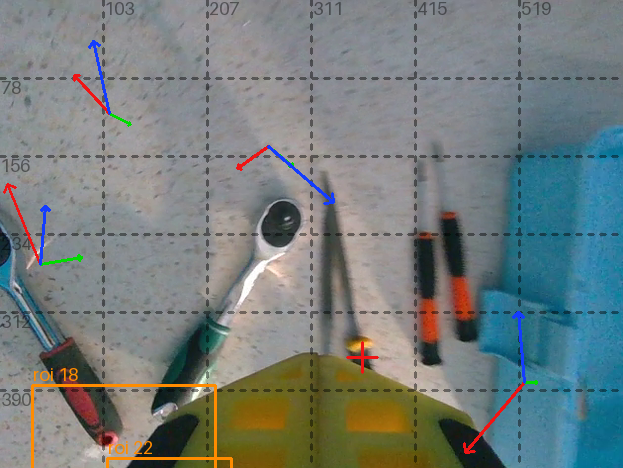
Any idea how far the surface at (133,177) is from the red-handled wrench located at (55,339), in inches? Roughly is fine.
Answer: The real-world distance between the surface at (133,177) and the red-handled wrench located at (55,339) is approximately 4 inches.
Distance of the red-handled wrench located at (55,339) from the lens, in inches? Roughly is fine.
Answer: Relative to the camera, the red-handled wrench located at (55,339) sits at a depth of 8 inches.
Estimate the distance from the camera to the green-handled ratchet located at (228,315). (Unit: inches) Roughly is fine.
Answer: In this image, the depth of the green-handled ratchet located at (228,315) is roughly 10 inches.
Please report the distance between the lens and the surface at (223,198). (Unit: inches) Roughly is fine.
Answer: From the viewpoint of this photo, the surface at (223,198) is 9 inches away.
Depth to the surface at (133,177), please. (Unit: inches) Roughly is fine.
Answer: The photo places the surface at (133,177) at a depth of 9 inches.
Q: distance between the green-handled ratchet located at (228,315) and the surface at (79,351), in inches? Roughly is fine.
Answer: The vector from the green-handled ratchet located at (228,315) to the surface at (79,351) has a length of 3 inches.
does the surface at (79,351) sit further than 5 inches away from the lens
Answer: Yep
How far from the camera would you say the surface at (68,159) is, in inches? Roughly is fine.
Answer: The surface at (68,159) appears at a camera distance of 8 inches.
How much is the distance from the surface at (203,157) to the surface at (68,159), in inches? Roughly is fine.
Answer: The estimated distance from the surface at (68,159) to the surface at (203,157) is 3 inches.
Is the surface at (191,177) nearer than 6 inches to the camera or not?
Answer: Nope
